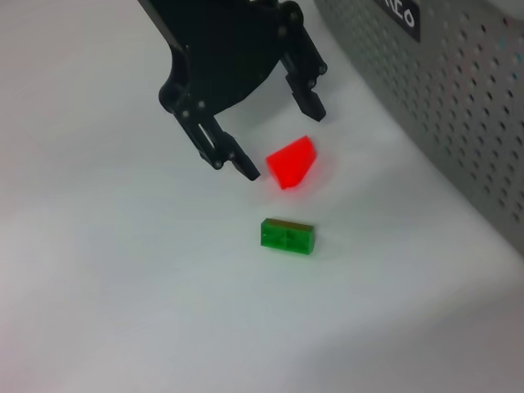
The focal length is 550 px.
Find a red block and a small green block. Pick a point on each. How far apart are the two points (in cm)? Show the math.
Red block: at (289, 164), depth: about 35.5 cm
Small green block: at (281, 235), depth: about 33.6 cm
Difference across the image: about 4.5 cm
Depth difference = 35.5 - 33.6 = 1.9 cm
Distance = sqrt(difference across the image^2 + depth difference^2) = sqrt(4.5^2 + 1.9^2) = 4.9 cm
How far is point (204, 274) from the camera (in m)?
0.347
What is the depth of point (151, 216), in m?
0.381
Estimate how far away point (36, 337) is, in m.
0.355
